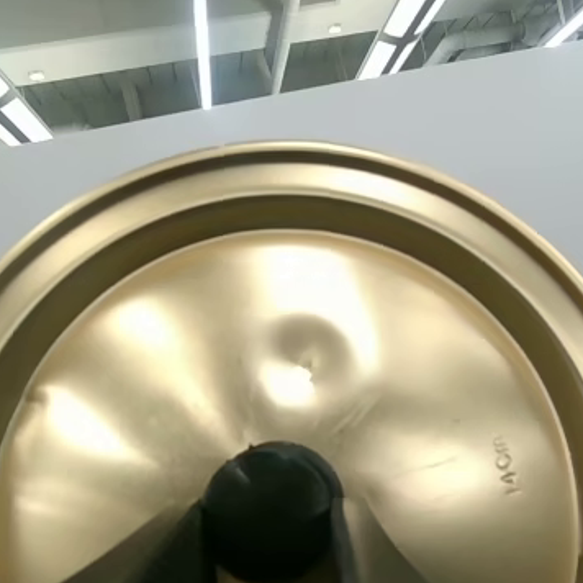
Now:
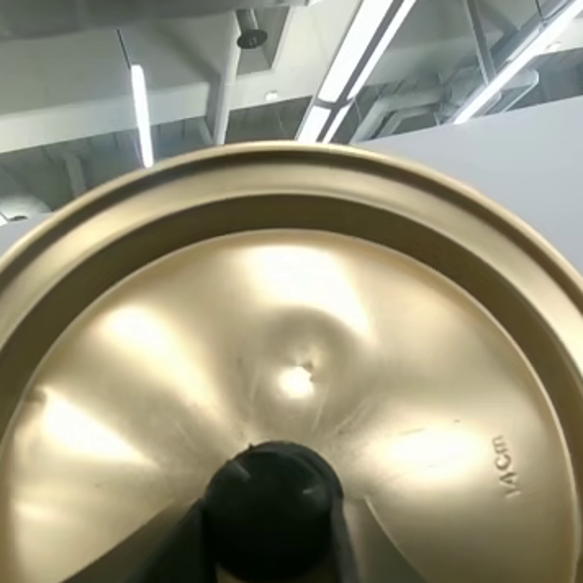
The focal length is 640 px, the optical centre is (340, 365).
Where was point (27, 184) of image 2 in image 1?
[84, 113]
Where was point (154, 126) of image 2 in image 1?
[213, 58]
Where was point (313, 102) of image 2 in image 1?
[378, 37]
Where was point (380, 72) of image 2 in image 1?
[450, 7]
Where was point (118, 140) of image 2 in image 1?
[177, 70]
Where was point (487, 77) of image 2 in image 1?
[564, 17]
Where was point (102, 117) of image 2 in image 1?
[161, 45]
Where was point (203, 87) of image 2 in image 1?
[265, 17]
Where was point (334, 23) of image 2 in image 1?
out of view
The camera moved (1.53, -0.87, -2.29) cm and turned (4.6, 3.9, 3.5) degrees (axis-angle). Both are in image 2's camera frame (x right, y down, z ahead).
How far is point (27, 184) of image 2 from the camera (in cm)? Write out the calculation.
Same point in image 1: (84, 113)
Lens distortion: small
Corrected for the turn = (84, 113) rotated by (-4.6, -3.9, -3.5) degrees = (26, 181)
Disparity in y = 181 − 184 = -3 px, too small to triangulate
Depth by eye ≈ 320.6 cm
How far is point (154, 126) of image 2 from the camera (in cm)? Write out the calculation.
Same point in image 1: (213, 58)
Lens distortion: small
Corrected for the turn = (213, 58) rotated by (-4.6, -3.9, -3.5) degrees = (155, 124)
Disparity in y = 124 − 126 = -2 px, too small to triangulate
Depth by eye ≈ 325.3 cm
